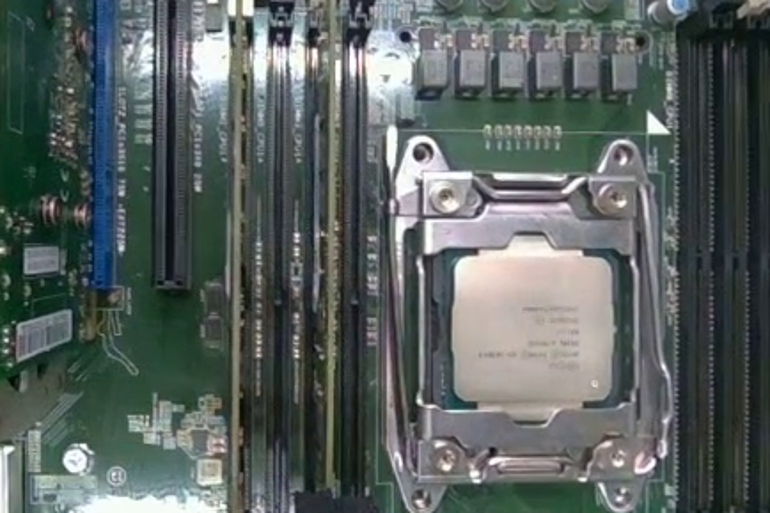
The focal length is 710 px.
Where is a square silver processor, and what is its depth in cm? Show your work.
Pixel: (531, 311)
Endpoints: (533, 238), (533, 419)
Apparent size = 419 - 238 = 181 px
Real size: about 4.8 cm
Depth = focal length * real size / apparent size = 710 * 4.8 / 181 = 18.8 cm
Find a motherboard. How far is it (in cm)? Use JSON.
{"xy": [196, 173], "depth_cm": 19.0}
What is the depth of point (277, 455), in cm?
18.8
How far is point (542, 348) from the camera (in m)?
0.186
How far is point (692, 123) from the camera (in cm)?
19.1
